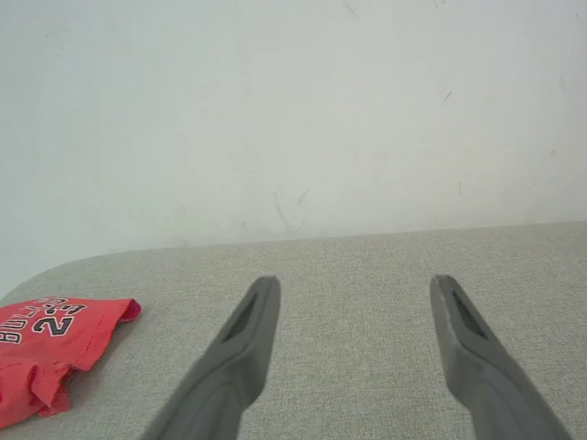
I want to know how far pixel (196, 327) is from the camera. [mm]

335 millimeters

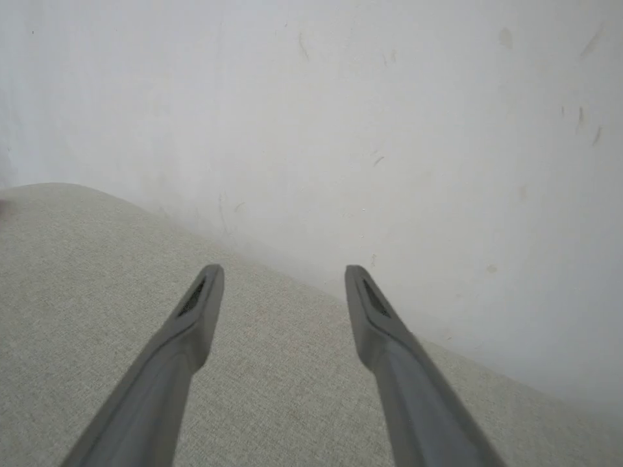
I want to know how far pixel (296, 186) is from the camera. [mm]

436 millimeters

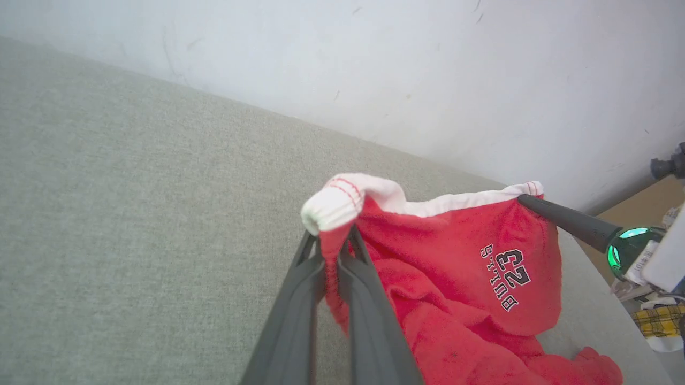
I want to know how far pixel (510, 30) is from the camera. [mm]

409 millimeters

